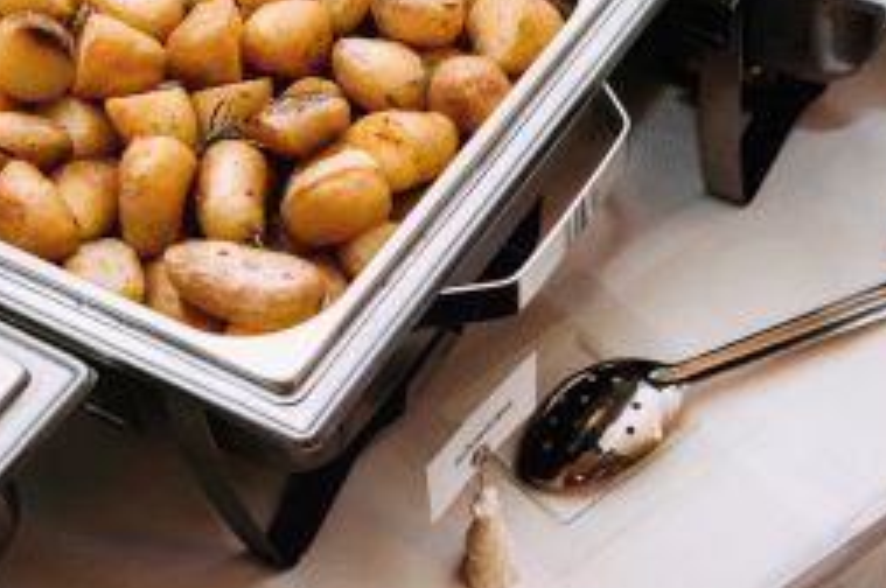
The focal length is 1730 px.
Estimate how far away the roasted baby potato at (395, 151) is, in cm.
116.7
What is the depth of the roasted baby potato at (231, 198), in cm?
116.6
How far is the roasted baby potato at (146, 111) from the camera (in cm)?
121.1
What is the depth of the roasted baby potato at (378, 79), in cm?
122.9
